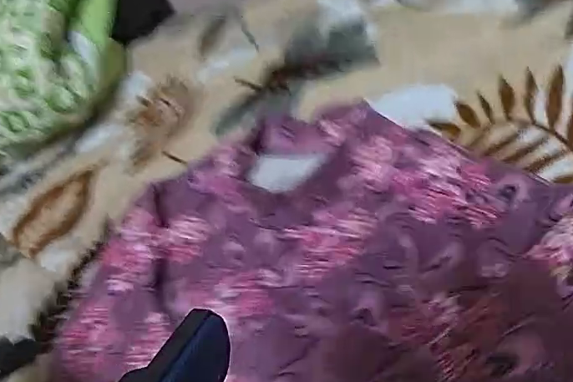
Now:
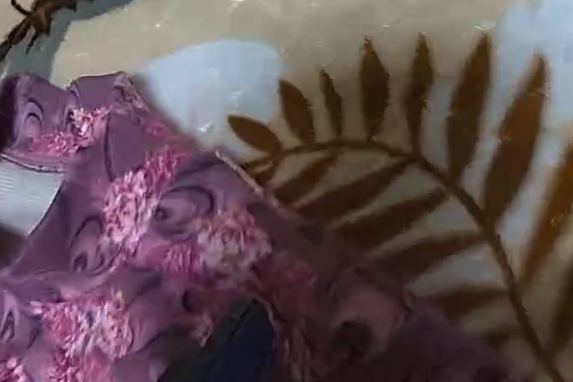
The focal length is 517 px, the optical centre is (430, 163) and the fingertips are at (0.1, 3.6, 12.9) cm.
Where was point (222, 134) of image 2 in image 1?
[424, 127]
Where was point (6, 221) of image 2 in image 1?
[268, 187]
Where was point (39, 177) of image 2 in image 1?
[295, 161]
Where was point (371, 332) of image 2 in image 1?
[517, 189]
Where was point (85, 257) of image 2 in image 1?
[343, 189]
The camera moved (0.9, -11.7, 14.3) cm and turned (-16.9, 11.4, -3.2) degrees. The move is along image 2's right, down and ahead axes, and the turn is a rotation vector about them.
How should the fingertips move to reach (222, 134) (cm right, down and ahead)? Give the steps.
In image 1: (424, 127)
Lens distortion: large, but it mostly cancels out here
Corrected for the turn = (424, 127) rotated by (16.9, -11.4, 3.2) degrees = (322, -41)
Disparity in y = -41 - 134 = -175 px
Pixels from centre = -41 - 163 = -204 px
Depth = (focal length · move down - pixels from centre · move ahead) / disparity = (517 · (-11.7) - (-204) · 14.3) / (-175) = (-6048.9 - (-2917.2)) / (-175) = -3131.7 / (-175) = 17.9 cm
Right of the camera ≈ -7.6 cm
Down from the camera ≈ -1.0 cm
Offset = (right, down, depth) - fingertips = (-7.6, -1.0, 17.9) - (0.1, 3.6, 12.9) = (-7.7, -4.6, 5.0) cm
Between the fingers? no
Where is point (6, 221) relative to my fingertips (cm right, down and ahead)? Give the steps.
In image 1: (268, 187)
Lens distortion: too large to triangulate
Depth by eye ≈ 14.3 cm
Right of the camera ≈ -15.8 cm
Down from the camera ≈ 2.2 cm
Offset = (right, down, depth) - fingertips = (-15.8, 2.2, 14.3) - (0.1, 3.6, 12.9) = (-15.9, -1.4, 1.4) cm
Between the fingers? no
